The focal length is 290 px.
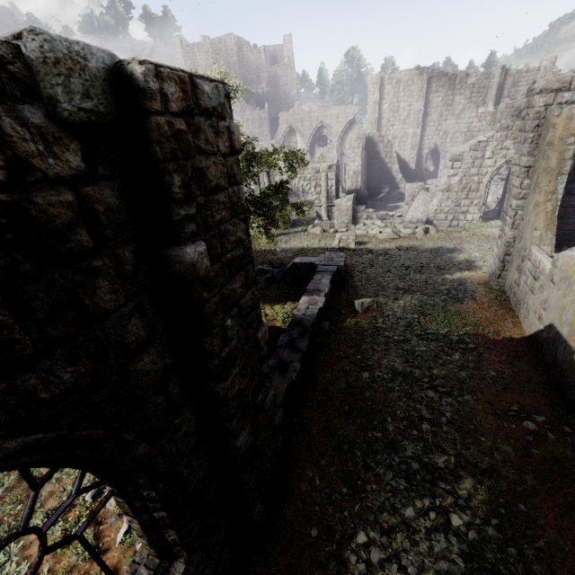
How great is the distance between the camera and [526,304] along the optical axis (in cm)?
954

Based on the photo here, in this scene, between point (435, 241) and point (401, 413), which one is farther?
point (435, 241)

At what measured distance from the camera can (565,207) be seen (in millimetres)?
10242

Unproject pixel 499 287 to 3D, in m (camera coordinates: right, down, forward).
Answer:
(8.77, -0.02, 11.92)

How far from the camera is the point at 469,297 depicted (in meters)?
11.5

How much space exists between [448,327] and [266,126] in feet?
155

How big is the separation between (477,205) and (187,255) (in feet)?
71.3

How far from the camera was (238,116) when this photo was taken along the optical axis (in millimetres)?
46500

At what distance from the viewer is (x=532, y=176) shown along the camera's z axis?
995 centimetres

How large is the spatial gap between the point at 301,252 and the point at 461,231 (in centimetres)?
1111

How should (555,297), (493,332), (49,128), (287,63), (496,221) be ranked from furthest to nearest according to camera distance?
1. (287,63)
2. (496,221)
3. (493,332)
4. (555,297)
5. (49,128)

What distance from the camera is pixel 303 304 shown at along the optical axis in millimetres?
10359

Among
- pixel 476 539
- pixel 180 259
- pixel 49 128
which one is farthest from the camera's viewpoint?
pixel 476 539

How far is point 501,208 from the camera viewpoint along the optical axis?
1967cm

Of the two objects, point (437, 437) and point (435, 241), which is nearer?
point (437, 437)

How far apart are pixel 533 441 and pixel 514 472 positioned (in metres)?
0.96

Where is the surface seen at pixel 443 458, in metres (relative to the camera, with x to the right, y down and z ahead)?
(3.18, 3.49, 5.87)

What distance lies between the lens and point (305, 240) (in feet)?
69.8

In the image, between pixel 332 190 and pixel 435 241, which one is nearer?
pixel 435 241

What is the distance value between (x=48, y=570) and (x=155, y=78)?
24.1ft

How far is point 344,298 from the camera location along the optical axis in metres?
12.5

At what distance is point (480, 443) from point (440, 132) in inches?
1487

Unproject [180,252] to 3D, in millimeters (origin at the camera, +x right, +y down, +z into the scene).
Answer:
(-961, -318, 2572)
